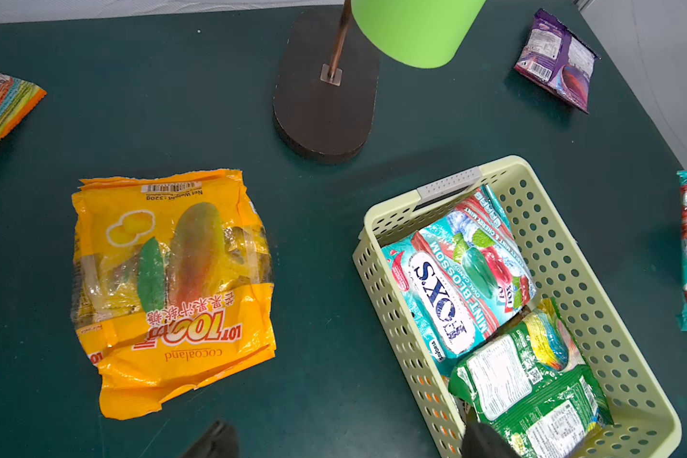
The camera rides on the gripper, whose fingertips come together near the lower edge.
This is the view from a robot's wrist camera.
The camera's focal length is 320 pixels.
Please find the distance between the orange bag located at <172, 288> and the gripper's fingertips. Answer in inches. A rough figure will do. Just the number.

9

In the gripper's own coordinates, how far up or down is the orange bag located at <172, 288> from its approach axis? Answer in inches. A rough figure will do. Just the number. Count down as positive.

2

